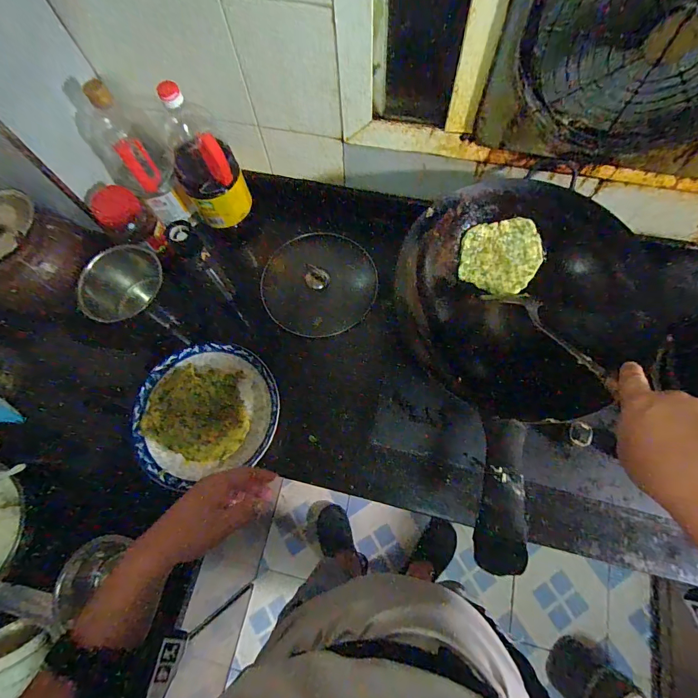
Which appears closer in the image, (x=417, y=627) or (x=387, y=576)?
(x=417, y=627)

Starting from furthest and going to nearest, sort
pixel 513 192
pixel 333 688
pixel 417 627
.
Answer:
pixel 513 192, pixel 417 627, pixel 333 688

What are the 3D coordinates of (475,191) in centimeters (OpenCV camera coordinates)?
(21.1, -26.3, 63.2)

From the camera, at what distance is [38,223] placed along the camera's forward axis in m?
0.66

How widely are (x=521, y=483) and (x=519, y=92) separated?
595 mm

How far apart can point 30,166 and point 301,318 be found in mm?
512

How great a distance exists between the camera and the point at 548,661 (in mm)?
1159

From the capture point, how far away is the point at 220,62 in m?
0.60

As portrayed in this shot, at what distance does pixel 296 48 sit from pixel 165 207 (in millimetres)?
386

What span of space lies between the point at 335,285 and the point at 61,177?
0.51 metres

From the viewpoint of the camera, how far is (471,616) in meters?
0.38

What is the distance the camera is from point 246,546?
116.5cm

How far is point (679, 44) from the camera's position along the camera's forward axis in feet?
1.39

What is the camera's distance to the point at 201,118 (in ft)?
2.22

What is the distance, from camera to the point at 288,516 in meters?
1.34

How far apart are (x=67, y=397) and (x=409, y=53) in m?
0.90

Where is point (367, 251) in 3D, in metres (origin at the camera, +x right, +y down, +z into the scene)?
(0.036, -0.194, 0.758)

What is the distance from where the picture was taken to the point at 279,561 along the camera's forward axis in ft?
4.29

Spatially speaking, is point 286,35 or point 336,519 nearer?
point 286,35

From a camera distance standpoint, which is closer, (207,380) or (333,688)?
(333,688)

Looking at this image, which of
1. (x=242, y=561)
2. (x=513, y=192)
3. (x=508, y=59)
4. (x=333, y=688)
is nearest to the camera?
(x=333, y=688)

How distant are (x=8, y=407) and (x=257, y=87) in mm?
746

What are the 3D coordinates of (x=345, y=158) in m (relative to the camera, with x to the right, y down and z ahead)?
(-0.007, -0.358, 0.713)
